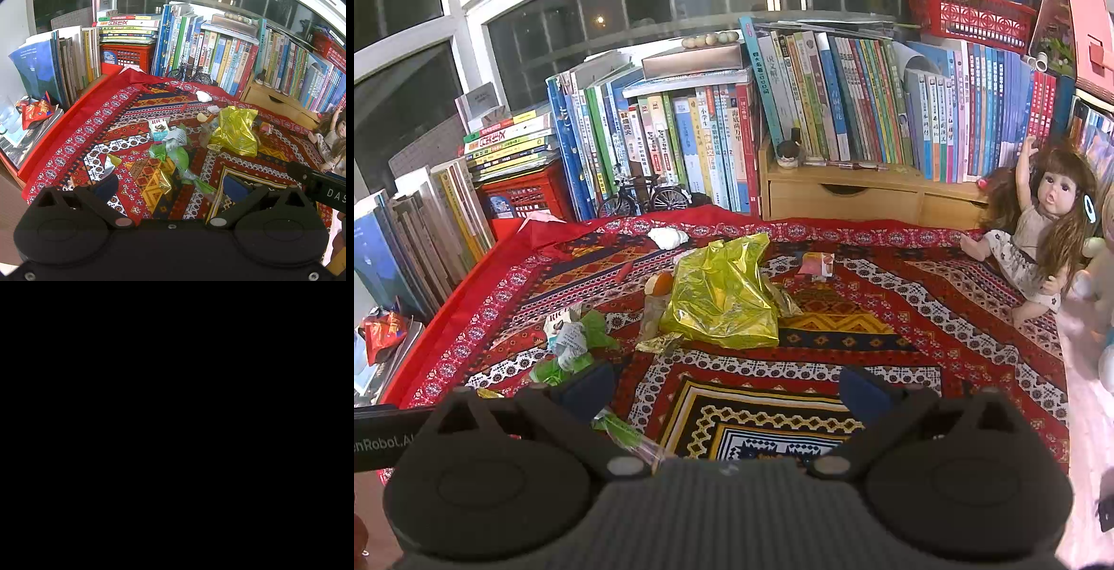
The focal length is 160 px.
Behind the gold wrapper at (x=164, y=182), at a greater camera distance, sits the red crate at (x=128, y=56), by 21.9 centimeters.
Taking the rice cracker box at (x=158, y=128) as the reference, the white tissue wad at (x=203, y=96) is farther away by 12.6 centimeters.
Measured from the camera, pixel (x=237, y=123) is 42.7 centimeters away.
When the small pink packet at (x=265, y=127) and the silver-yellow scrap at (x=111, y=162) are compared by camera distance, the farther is the small pink packet.
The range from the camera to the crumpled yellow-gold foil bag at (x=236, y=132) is 41.5 centimeters.
